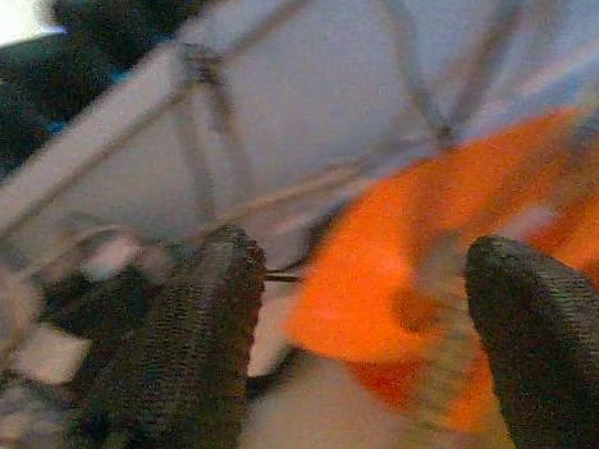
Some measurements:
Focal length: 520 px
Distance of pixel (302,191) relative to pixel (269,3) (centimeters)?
Roughly 16.4 cm.

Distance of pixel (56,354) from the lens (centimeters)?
Approximately 47.2 cm.

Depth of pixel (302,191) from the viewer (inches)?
It's 18.9 in away.

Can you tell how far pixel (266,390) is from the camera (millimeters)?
Estimated at 378 mm.

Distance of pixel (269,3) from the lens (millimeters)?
The depth is 399 mm.

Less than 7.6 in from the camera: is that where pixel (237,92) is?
no

